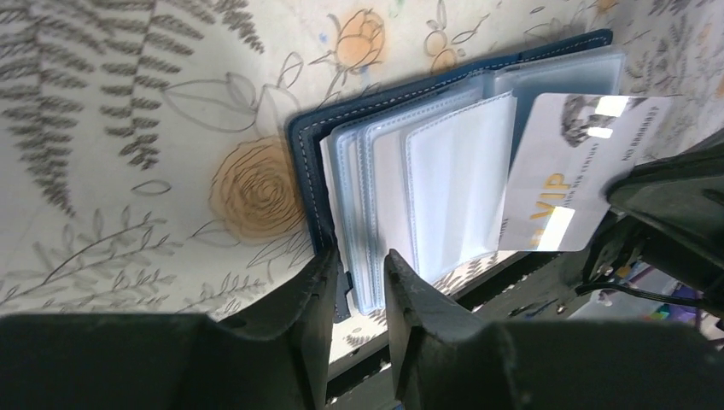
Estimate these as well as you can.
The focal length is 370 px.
How much distance separates the camera from pixel 624,125?

Looks like 14.8 cm.

i need the depth for pixel 251,140

Depth: 11.3 cm.

Find how much deeper pixel 660,64 is than pixel 691,205 in this image.

Approximately 7.5 cm.

Need depth of pixel 401,44 from the camera.

It's about 12.5 cm away.

Tell me the distance from the camera to pixel 534,24.

15.5 cm from the camera.

Say the depth of pixel 631,174.

16.4 cm or so.

Now find how far pixel 251,140 is from pixel 624,125.

It comes to 14.6 cm.

